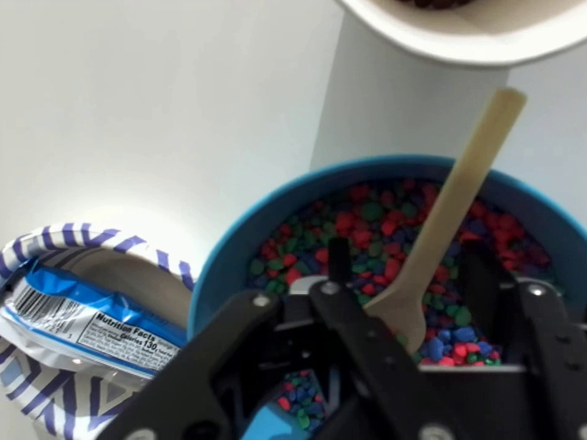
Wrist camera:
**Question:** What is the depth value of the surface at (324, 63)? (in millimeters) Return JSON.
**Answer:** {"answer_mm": 206}

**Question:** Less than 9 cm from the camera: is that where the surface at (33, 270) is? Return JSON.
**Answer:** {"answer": false}

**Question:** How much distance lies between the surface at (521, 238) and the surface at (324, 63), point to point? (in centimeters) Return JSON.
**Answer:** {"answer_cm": 11.6}

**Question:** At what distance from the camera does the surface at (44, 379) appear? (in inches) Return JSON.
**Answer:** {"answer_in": 10.8}

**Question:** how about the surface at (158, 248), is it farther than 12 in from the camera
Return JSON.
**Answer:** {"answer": false}

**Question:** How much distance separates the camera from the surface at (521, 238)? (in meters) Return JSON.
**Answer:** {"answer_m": 0.182}

